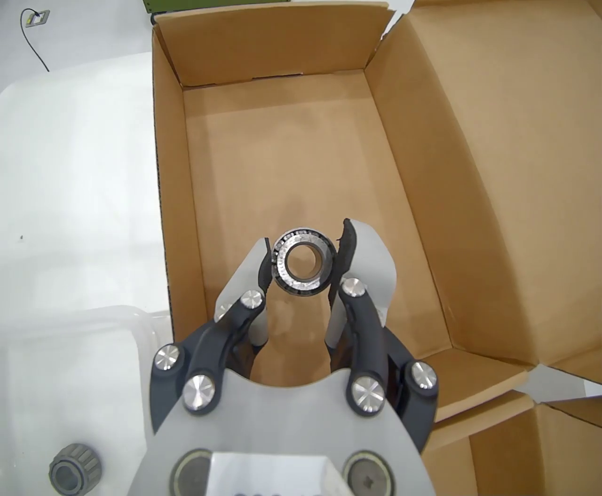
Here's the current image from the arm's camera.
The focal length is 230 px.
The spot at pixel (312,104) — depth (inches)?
9.0 in
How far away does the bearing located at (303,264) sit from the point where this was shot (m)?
0.195 m
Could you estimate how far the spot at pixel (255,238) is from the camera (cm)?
19.8 cm
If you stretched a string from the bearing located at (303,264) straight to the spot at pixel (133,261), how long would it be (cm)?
14.6 cm
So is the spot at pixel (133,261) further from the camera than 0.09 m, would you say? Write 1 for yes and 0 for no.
1
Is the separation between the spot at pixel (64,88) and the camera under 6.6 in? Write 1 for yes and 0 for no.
0
